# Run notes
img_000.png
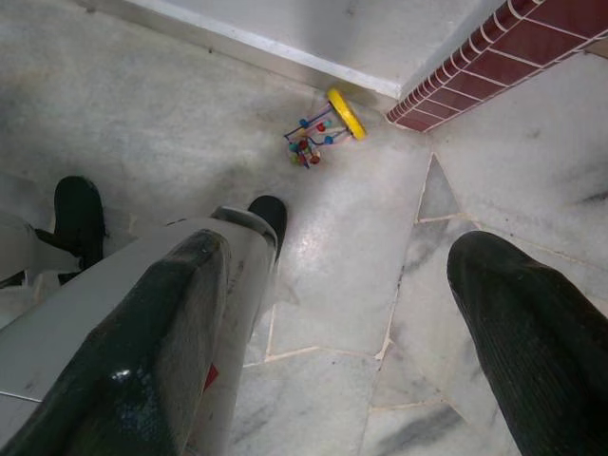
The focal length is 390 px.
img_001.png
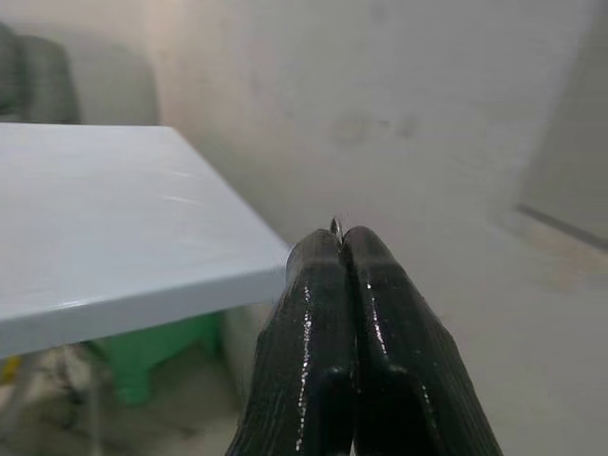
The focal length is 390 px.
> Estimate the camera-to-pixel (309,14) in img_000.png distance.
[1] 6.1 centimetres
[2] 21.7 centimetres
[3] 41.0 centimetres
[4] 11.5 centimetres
[3] 41.0 centimetres
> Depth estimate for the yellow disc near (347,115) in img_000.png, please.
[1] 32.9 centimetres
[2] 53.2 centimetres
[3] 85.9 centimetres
[2] 53.2 centimetres
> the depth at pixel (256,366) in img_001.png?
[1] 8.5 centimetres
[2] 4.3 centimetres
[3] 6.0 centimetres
[3] 6.0 centimetres
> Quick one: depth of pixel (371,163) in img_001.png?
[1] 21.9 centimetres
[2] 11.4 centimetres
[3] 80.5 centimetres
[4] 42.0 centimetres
[4] 42.0 centimetres
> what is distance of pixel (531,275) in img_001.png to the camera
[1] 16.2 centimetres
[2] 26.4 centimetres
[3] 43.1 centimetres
[2] 26.4 centimetres
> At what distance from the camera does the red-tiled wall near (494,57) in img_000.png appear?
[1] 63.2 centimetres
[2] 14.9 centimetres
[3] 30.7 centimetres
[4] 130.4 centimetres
[3] 30.7 centimetres
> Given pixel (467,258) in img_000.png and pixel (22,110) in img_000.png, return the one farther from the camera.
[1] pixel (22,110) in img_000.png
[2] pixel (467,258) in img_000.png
[1] pixel (22,110) in img_000.png
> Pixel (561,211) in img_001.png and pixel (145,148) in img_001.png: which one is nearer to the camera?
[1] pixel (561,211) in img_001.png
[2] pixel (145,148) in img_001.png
[1] pixel (561,211) in img_001.png
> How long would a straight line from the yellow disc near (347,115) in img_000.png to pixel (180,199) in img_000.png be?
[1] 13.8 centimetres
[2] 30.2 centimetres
[2] 30.2 centimetres
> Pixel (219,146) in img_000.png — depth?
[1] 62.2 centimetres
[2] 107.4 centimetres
[1] 62.2 centimetres
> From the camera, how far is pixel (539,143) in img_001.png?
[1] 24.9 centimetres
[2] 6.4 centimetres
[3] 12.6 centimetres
[1] 24.9 centimetres
